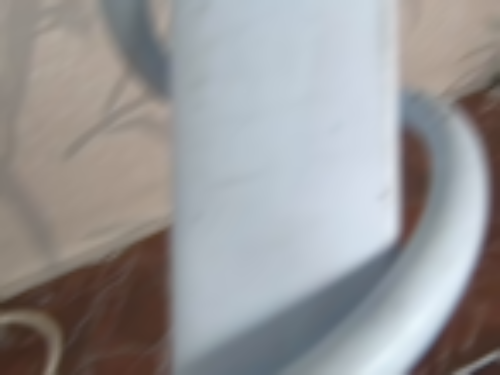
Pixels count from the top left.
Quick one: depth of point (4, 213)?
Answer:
roughly 52.5 cm
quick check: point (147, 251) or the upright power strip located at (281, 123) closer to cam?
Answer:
the upright power strip located at (281, 123)
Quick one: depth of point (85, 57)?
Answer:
roughly 46.3 cm
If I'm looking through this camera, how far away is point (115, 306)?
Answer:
roughly 53.9 cm
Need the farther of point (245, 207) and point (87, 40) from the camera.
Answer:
point (87, 40)
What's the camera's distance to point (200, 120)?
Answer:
roughly 6.2 cm
